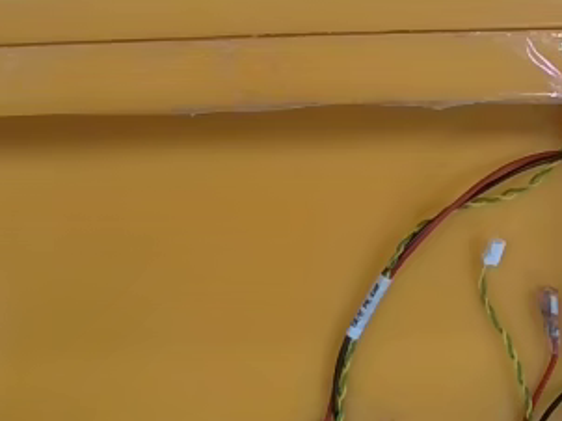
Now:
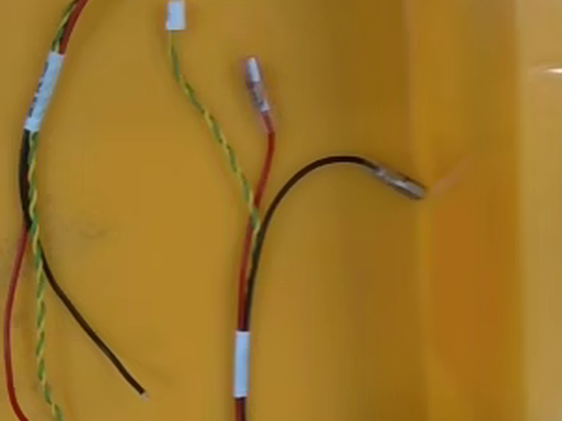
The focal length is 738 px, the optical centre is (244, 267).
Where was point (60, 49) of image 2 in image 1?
[390, 275]
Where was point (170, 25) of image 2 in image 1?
[487, 260]
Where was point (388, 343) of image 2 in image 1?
out of view
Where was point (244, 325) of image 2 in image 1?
out of view
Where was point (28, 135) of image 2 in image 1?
[349, 340]
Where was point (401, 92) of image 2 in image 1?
out of view
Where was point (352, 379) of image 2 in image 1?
out of view
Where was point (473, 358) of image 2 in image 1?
out of view
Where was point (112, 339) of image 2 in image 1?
out of view
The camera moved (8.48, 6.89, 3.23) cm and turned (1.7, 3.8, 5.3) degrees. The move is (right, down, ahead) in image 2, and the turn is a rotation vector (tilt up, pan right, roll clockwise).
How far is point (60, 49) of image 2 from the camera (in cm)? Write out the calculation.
In image 1: (390, 275)
Lens distortion: small
Corrected for the turn = (390, 275) rotated by (-1.7, -3.8, -5.3) degrees = (341, 286)
Shift in x = 341 - 60 = 281 px
Pixels from centre = 341 - 244 = 97 px
Depth = (focal length * move right - pixels from centre * move ahead) / shift = (738 * 8.48 - 97 * 3.23) / 281 = (6258.24 - 313.31) / 281 = 5944.93 / 281 = 21.2 cm
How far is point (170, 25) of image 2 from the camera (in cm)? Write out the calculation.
In image 1: (487, 260)
Lens distortion: small
Corrected for the turn = (487, 260) rotated by (-1.7, -3.8, -5.3) degrees = (433, 262)
Shift in x = 433 - 170 = 263 px
Pixels from centre = 433 - 244 = 189 px
Depth = (focal length * move right - pixels from centre * move ahead) / shift = (738 * 8.48 - 189 * 3.23) / 263 = (6258.24 - 610.47) / 263 = 5647.77 / 263 = 21.5 cm
